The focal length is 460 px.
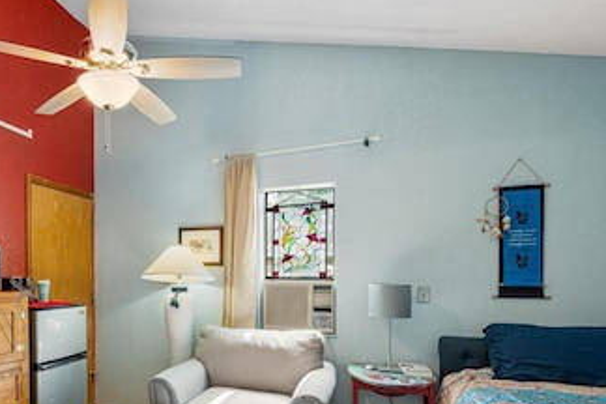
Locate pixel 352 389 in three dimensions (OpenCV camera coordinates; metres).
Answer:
(0.32, 1.33, 3.22)

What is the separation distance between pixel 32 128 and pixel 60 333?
1597 millimetres

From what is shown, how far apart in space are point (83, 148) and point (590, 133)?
3.79 metres

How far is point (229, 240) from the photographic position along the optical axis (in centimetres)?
371

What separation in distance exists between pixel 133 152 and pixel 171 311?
5.05ft

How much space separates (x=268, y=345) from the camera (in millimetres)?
3160

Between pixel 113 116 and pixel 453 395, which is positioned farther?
pixel 113 116

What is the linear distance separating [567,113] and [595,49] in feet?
1.32

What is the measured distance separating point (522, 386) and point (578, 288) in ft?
3.12

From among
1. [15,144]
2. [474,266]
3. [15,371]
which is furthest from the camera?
[474,266]

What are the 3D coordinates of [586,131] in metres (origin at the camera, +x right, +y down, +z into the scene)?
(1.79, -0.41, 3.75)

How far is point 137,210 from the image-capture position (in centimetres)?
395

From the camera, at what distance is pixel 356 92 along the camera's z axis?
388 cm

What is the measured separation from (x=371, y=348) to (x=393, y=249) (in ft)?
2.49

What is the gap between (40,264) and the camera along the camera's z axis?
3.10 metres

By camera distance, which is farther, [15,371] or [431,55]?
[431,55]

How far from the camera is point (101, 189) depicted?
13.1ft

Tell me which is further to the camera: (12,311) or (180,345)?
(180,345)

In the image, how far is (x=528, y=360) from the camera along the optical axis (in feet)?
10.3

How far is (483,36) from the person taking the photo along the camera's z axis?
361cm

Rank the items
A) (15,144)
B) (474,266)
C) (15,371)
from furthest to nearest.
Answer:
(474,266) → (15,144) → (15,371)

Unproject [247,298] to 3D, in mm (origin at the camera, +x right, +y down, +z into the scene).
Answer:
(-462, 781, 3595)

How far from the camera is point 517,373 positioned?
3103 millimetres
